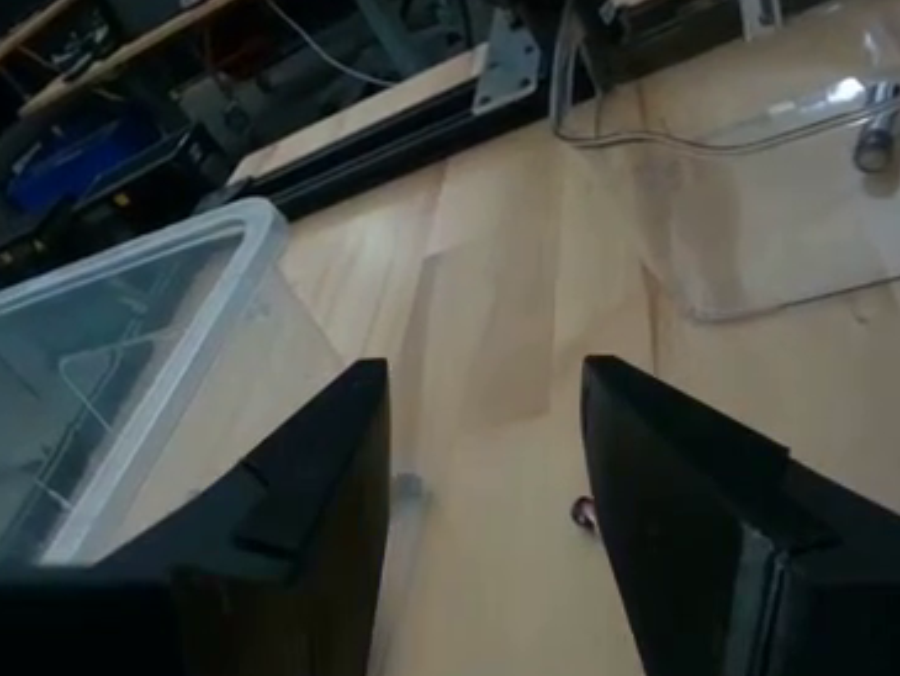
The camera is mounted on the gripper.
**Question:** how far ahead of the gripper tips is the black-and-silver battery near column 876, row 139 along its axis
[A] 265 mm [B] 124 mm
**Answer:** [A] 265 mm

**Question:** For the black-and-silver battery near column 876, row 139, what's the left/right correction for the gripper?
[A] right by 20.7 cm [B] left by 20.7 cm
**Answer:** [A] right by 20.7 cm

